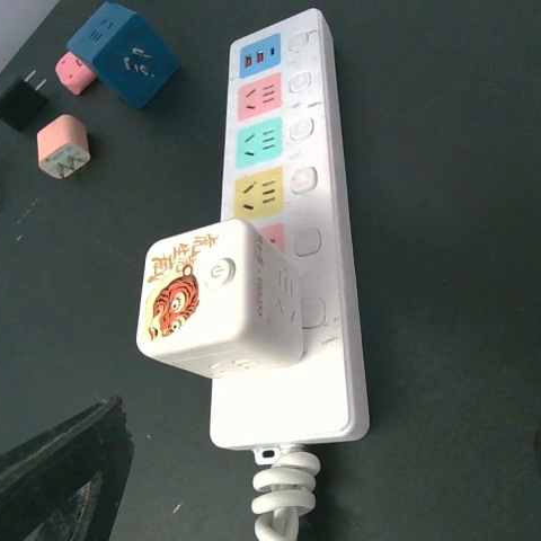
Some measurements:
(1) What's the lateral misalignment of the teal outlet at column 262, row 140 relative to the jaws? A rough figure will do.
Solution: left by 2 inches
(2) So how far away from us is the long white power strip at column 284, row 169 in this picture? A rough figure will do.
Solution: approx. 11 inches
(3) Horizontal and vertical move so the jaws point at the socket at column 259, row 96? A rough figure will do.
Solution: left by 2 inches, up by 2 inches
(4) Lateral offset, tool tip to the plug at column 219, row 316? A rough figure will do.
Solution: left by 2 inches
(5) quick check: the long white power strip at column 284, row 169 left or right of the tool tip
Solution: left
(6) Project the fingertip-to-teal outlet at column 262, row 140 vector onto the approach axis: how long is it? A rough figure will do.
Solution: approx. 9 inches
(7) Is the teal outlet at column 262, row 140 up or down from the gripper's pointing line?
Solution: up
